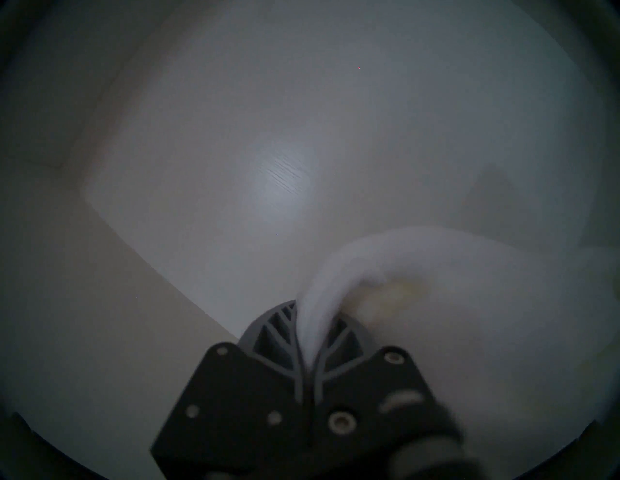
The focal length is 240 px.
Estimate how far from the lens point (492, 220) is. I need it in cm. Roughly 33.4 centimeters from the viewpoint.
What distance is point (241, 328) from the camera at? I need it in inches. Point (241, 328) sits about 13.8 inches away.
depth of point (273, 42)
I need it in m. Estimated at 0.351 meters.
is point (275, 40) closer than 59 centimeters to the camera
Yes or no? Yes.
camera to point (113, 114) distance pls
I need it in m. Close to 0.363 meters.
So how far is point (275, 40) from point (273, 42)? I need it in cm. Close to 0.6 centimeters.
